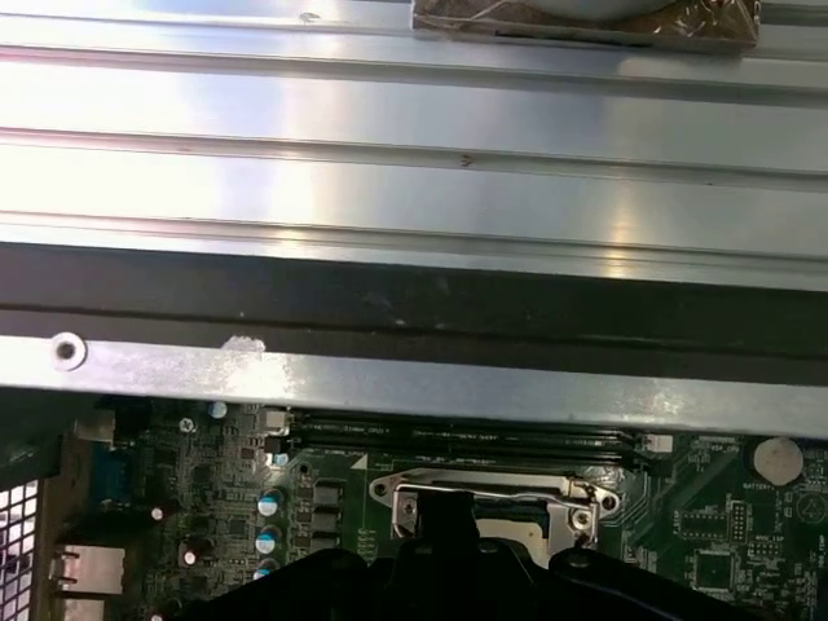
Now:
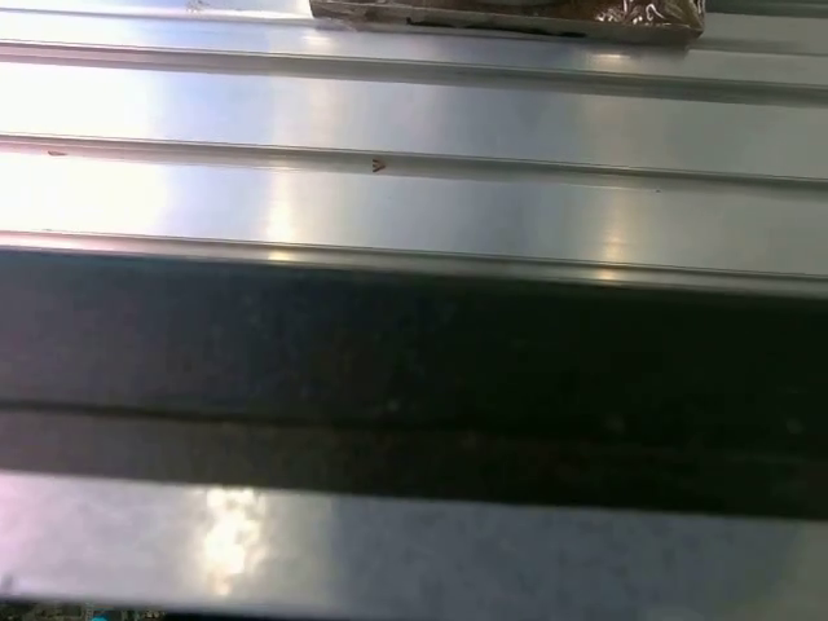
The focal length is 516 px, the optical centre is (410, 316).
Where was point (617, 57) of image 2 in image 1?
[678, 65]
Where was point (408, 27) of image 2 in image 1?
[494, 38]
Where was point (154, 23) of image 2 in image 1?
[270, 34]
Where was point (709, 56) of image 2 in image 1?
[759, 64]
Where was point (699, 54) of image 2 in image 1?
[750, 63]
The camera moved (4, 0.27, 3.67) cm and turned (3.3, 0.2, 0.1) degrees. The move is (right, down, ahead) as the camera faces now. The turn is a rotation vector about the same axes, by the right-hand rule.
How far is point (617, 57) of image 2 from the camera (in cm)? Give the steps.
Match in image 1: (678, 65)
Lens distortion: small
Corrected for the turn = (678, 65) rotated by (-3.3, -0.2, -0.1) degrees = (668, 101)
Parallax in x = 668 - 617 = 51 px
Pixels from centre = 668 - 410 = 258 px
Depth = (focal length * move right - pixels from centre * move ahead) / parallax = (516 * 4 - 258 * 3.67) / 51 = (2064 - 946.86) / 51 = 1117.14 / 51 = 21.9 cm
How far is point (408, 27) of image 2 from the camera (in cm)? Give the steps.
Match in image 1: (494, 38)
Lens distortion: small
Corrected for the turn = (494, 38) rotated by (-3.3, -0.2, -0.1) degrees = (489, 75)
Parallax in x = 489 - 408 = 81 px
Pixels from centre = 489 - 410 = 79 px
Depth = (focal length * move right - pixels from centre * move ahead) / parallax = (516 * 4 - 79 * 3.67) / 81 = (2064 - 289.93) / 81 = 1774.07 / 81 = 21.9 cm
